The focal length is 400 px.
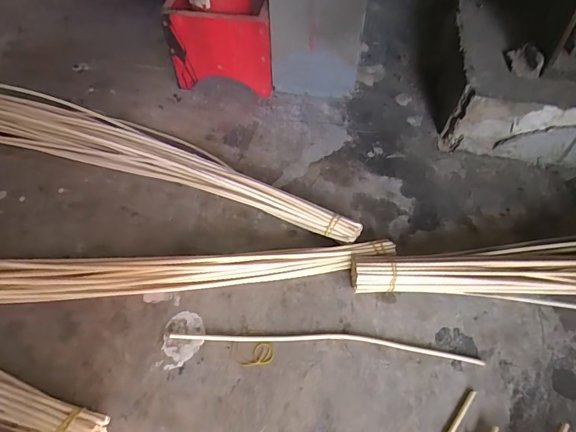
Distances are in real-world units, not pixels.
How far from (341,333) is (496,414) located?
22.8 centimetres

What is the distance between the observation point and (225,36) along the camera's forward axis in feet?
2.692

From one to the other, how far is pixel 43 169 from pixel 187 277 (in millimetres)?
409

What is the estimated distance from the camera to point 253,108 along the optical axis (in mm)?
901

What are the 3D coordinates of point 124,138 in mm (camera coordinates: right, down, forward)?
(-315, -149, 774)

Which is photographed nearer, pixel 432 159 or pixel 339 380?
pixel 339 380

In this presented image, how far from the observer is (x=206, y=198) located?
2.485 feet

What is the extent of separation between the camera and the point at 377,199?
0.745 m

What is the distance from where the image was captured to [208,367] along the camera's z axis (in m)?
0.572

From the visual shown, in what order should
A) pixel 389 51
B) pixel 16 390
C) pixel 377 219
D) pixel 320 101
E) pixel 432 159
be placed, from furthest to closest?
pixel 389 51 > pixel 320 101 > pixel 432 159 > pixel 377 219 > pixel 16 390

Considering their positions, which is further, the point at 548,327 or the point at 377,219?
the point at 377,219

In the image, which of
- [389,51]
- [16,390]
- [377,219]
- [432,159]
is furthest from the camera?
[389,51]

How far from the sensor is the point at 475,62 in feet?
2.494

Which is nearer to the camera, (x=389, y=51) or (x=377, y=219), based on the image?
(x=377, y=219)

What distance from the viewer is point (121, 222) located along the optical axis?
72.2 centimetres

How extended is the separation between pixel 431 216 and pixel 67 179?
688mm

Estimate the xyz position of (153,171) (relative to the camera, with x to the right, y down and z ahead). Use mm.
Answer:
(-253, -84, 756)

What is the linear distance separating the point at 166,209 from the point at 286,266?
26.2 centimetres

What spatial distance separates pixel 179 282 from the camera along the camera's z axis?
0.629m

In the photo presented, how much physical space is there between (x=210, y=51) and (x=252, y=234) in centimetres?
42.3

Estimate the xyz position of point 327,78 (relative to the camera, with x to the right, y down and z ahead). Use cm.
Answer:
(8.7, -30.3, 88.7)

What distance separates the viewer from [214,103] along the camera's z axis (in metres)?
0.912

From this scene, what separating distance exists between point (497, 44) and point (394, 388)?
65.0cm
